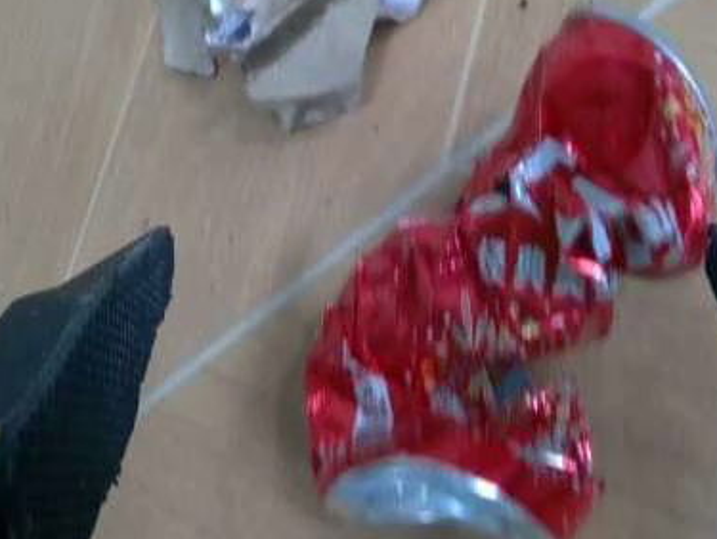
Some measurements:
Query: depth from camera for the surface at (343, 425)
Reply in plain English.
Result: The distance from the camera to the surface at (343, 425) is 16.0 cm.
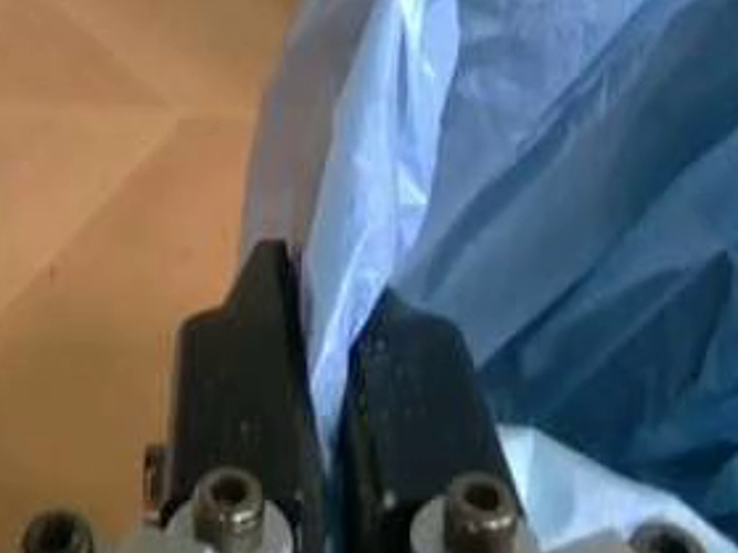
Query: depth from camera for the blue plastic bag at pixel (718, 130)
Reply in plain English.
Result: The distance from the camera to the blue plastic bag at pixel (718, 130) is 20.5 cm.
